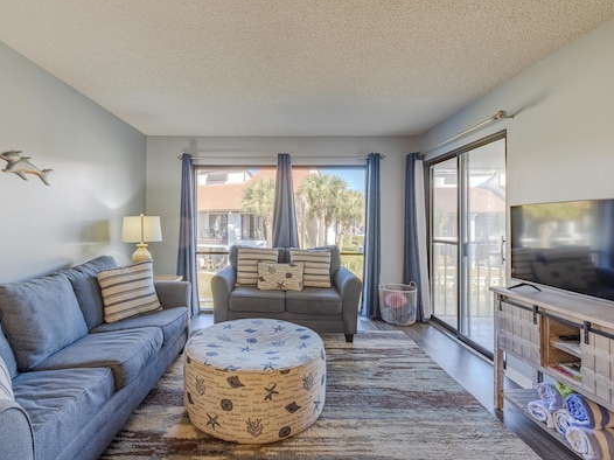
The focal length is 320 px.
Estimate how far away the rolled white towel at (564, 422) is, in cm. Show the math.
Edges: (563, 408), (563, 436)
Real span ~ 14.8 cm
Apparent span = 436 - 408 = 28 px
Distance = focal length * real span / apparent span = 320 * 14.8 / 28 = 169.1 cm
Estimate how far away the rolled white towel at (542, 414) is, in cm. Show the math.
Edges: (526, 406), (555, 429)
Real span ~ 21.0 cm
Apparent span = sqrt((555 - 526)**2 + (429 - 406)**2) = 37 px
Distance = focal length * real span / apparent span = 320 * 21.0 / 37 = 181.6 cm
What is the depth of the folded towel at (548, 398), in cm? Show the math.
Edges: (539, 383), (558, 409)
Real span ~ 18.9 cm
Apparent span = sqrt((558 - 539)**2 + (409 - 383)**2) = 32 px
Distance = focal length * real span / apparent span = 320 * 18.9 / 32 = 189.0 cm
